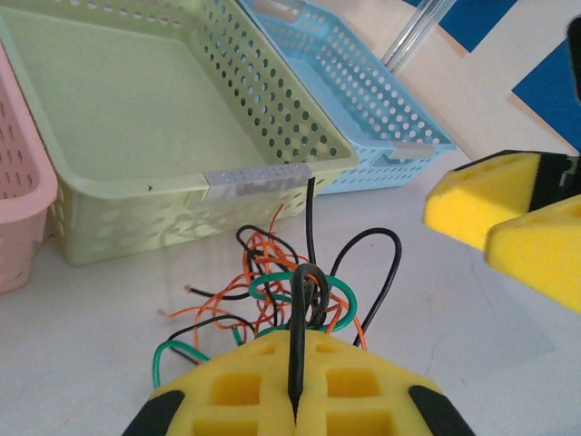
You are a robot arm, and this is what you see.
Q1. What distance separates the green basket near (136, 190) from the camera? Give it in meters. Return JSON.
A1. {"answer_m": 0.16}

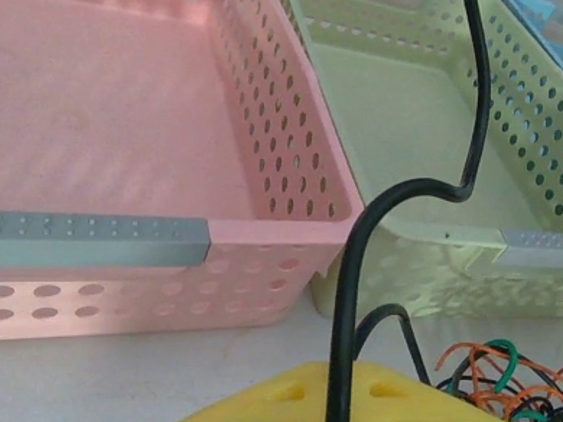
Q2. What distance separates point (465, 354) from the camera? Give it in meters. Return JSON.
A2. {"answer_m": 0.30}

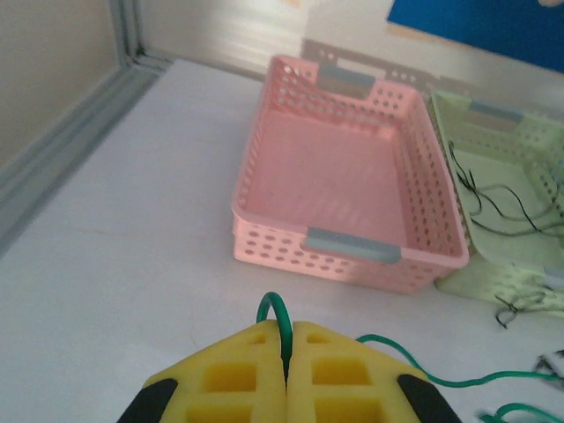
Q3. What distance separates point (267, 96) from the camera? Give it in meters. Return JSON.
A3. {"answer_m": 0.43}

